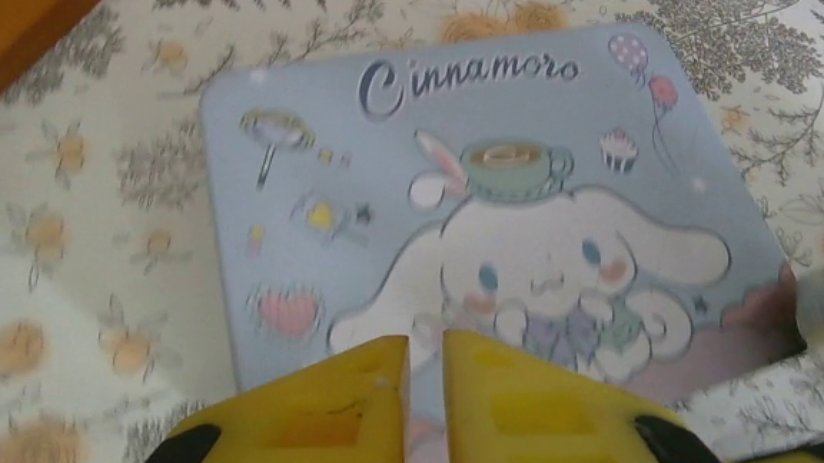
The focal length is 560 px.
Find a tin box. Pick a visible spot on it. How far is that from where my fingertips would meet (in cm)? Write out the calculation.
Where the fingertips would meet: at (427, 360), depth ≈ 9.4 cm
Tin box: at (385, 185), depth ≈ 16.7 cm
Forward = object depth - fingertip depth = 16.7 - 9.4 = 7.3 cm
Right of the fingertips ≈ -1.1 cm
Down from the fingertips ≈ -2.6 cm
Straight-line distance = √(forward² + right² + down²) = √(7.3² + (-1.1)² + (-2.6)²) = 7.8 cm
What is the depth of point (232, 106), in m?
0.171
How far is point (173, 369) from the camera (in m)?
0.202
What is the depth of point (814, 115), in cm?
31.9
